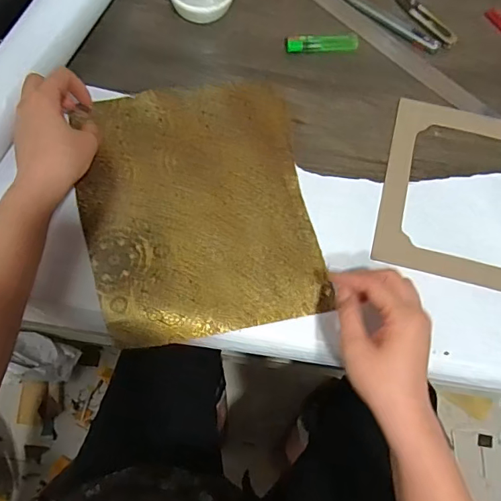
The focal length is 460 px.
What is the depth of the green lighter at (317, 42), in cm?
53.5
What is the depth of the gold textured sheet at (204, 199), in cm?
48.2
